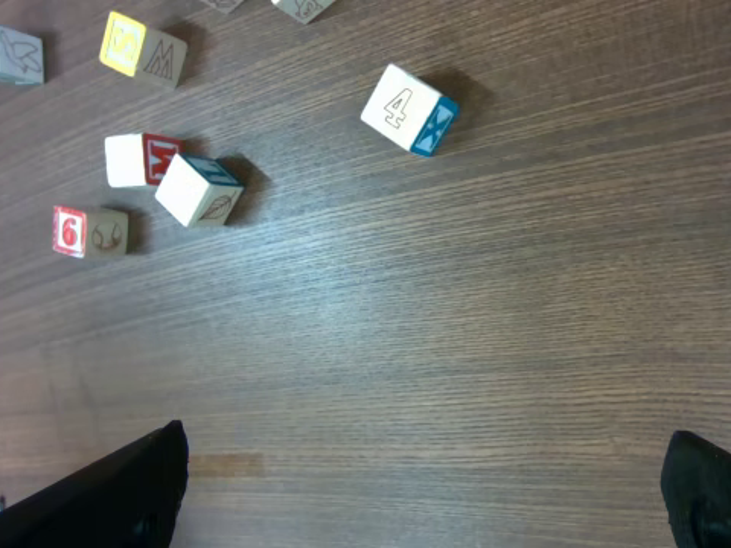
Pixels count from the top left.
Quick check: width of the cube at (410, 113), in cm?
About 4.0 cm.
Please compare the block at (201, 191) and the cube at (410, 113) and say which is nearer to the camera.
The cube is the nearer one.
